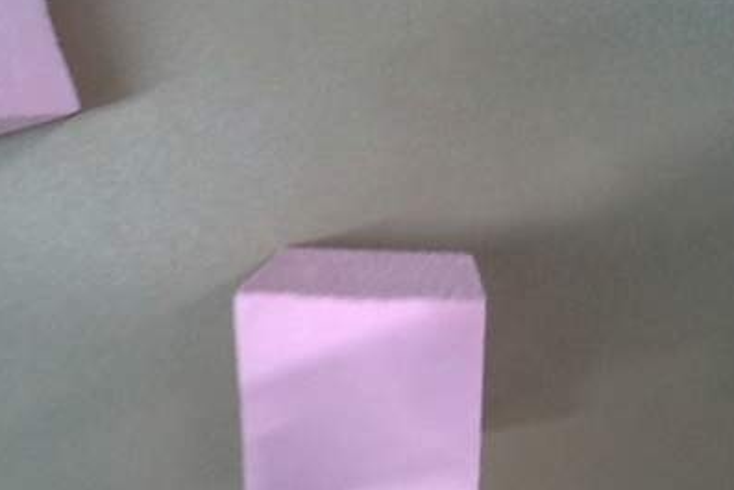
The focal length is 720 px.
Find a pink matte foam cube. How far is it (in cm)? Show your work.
Pixel: (359, 341)
Endpoints: (241, 386), (482, 394)
Size in pixels = sqrt((482 - 241)^2 + (394 - 386)^2) = 241 px
True size ≈ 5.9 cm
Depth = focal length * true size / size in pixels = 720 * 5.9 / 241 = 17.6 cm
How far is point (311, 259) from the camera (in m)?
0.211
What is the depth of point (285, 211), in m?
0.223
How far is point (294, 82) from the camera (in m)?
0.212
